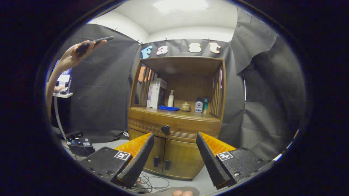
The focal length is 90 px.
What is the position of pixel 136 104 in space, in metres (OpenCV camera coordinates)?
(-0.287, 0.045, 0.576)

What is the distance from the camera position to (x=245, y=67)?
26.98 inches

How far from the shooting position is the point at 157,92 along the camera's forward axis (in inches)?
26.72

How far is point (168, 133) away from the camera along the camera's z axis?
0.438 m

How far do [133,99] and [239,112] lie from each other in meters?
1.066

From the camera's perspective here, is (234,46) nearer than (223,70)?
No

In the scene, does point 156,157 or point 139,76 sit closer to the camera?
point 156,157

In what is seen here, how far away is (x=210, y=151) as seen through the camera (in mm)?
83

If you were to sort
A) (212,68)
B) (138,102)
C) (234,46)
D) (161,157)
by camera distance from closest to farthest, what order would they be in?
(161,157) → (212,68) → (138,102) → (234,46)

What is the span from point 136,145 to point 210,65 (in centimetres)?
59.7

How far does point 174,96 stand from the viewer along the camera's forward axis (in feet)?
2.672

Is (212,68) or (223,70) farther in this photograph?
(212,68)

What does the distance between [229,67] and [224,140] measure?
1.072 metres

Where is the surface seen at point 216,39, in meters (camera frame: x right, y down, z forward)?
(0.662, -1.145, 1.015)

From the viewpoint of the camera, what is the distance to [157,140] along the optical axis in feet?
1.477

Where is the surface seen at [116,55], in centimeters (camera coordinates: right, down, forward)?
(-94.0, -76.2, 92.5)

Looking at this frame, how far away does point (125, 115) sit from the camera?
1.234 m

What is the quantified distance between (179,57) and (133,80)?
13.17 inches

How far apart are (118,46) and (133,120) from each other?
1.389 metres

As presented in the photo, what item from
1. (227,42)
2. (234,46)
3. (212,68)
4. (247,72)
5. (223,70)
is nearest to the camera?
(223,70)

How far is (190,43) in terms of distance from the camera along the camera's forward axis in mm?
1090

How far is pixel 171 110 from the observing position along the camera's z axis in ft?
2.144

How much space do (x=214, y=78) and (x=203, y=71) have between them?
12.2cm
